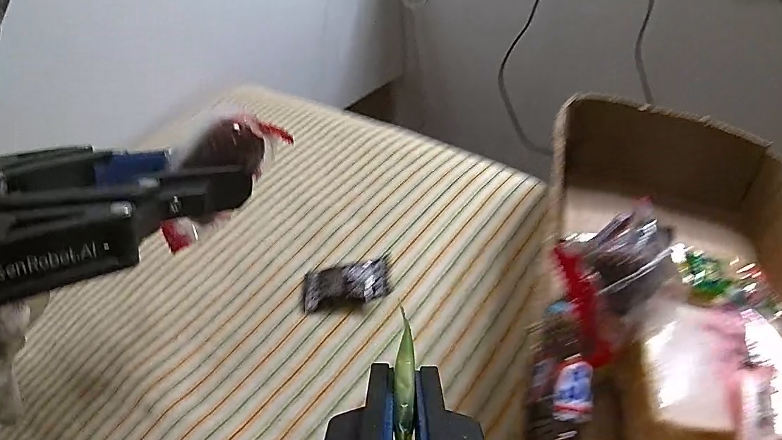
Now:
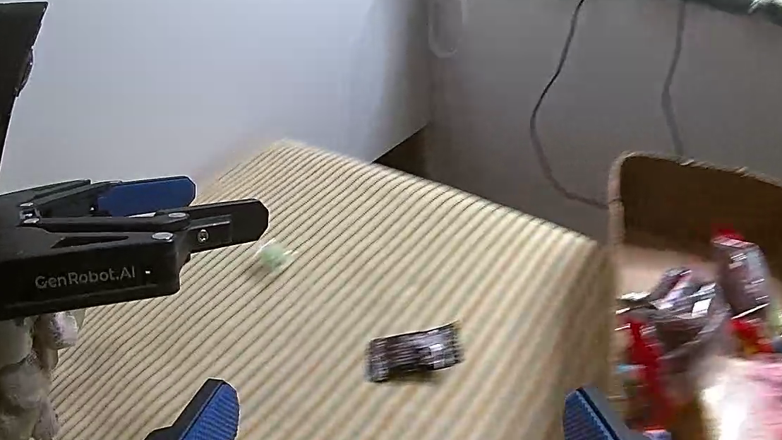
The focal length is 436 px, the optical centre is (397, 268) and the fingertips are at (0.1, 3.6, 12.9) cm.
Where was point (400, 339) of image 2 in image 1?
[333, 271]
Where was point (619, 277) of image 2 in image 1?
[563, 217]
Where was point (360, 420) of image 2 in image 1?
[289, 350]
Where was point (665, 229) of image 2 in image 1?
[619, 174]
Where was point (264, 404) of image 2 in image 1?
[200, 334]
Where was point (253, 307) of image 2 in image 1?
[199, 242]
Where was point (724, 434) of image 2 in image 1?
[666, 382]
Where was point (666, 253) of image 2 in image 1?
[618, 197]
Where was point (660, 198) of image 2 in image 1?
[613, 142]
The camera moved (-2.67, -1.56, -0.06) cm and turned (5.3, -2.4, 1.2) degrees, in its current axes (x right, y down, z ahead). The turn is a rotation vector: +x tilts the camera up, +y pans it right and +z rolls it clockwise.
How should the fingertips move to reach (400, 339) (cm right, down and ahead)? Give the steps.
Same point in image 1: (333, 271)
Lens distortion: small
With the camera's turn undone = (333, 271) rotated by (-5.3, 2.4, -1.2) degrees = (352, 313)
Disparity in x = 352 - 400 = -48 px
Pixels from centre = 352 - 397 = -45 px
Depth = (focal length * move right - pixels from centre * move ahead) / disparity = (436 * (-2.67) - (-45) * (-0.06)) / (-48) = (-1164.12 - 2.7) / (-48) = -1166.82 / (-48) = 24.3 cm
Right of the camera = (x - centre x) * depth / focal length = (400 - 397) * 24.3 / 436 = 0.2 cm
Down from the camera = (y - centre y) * depth / focal length = (339 - 268) * 24.3 / 436 = 4.0 cm
Offset = (right, down, depth) - fingertips = (0.2, 4.0, 24.3) - (0.1, 3.6, 12.9) = (0.1, 0.4, 11.4) cm
Would closing now pinch that exact spot? no
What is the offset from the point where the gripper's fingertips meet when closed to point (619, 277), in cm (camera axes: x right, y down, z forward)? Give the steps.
Same point in image 1: (563, 217)
Lens distortion: too large to triangulate
Depth by eye ≈ 18.7 cm
Right of the camera ≈ 10.5 cm
Down from the camera ≈ 0.5 cm
Offset = (right, down, depth) - fingertips = (10.5, 0.5, 18.7) - (0.1, 3.6, 12.9) = (10.4, -3.1, 5.8) cm
Would closing now pinch that exact spot? no
